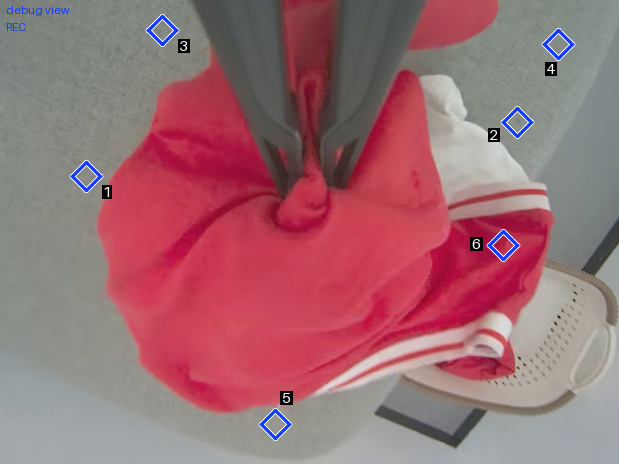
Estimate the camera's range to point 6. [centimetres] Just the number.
18.3
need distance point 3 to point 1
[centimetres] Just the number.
9.7
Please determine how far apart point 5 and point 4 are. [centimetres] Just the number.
32.6
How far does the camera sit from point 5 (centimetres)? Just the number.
27.7
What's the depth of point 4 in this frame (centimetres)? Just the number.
20.2
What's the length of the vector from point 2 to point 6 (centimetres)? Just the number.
7.9
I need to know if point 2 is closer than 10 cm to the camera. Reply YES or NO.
NO
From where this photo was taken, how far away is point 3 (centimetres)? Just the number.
19.5
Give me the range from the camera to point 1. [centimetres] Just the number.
21.2
